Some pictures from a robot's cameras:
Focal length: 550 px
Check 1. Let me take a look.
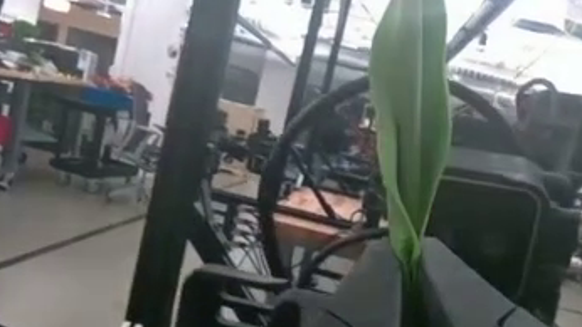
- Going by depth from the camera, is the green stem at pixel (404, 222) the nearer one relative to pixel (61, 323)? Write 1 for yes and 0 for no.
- 1
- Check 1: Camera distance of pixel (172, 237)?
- 0.53 meters.
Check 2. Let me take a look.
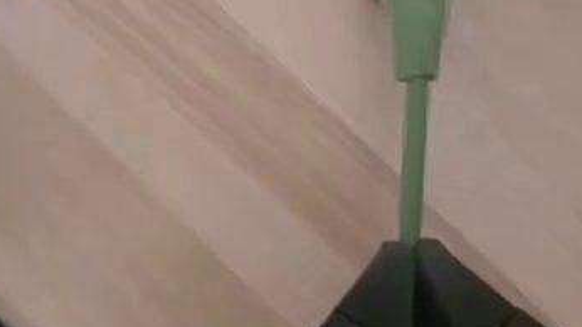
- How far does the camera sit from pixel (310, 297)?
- 0.13 meters.
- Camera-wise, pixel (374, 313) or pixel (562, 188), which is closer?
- Pixel (374, 313).
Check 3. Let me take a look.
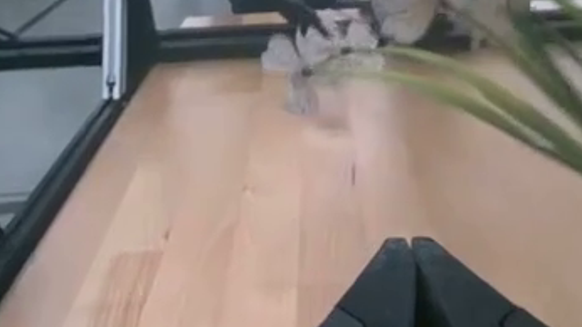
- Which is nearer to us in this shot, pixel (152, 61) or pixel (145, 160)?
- Pixel (145, 160).
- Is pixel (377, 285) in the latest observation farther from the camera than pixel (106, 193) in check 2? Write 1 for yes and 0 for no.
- 0
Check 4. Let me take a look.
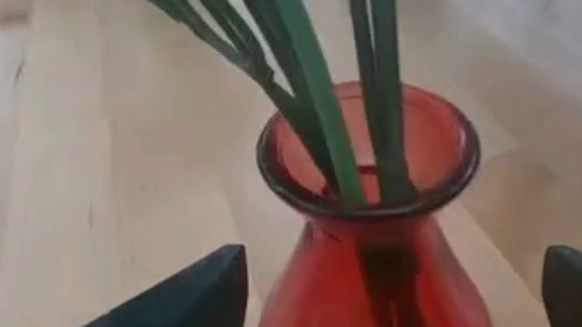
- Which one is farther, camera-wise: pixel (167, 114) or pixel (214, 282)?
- Pixel (167, 114).
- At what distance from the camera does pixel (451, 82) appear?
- 0.31 meters.
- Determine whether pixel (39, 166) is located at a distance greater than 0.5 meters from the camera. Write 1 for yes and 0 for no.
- 0
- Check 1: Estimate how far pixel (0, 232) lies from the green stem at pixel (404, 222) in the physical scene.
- 3.82 meters.
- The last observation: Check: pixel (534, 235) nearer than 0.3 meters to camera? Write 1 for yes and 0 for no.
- 1
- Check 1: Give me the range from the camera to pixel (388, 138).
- 0.11 meters.
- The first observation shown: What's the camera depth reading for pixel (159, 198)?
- 0.54 meters.
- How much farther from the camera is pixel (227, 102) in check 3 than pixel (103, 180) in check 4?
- 0.32 meters.
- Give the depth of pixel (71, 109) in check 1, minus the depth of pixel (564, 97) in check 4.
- 4.57 meters.
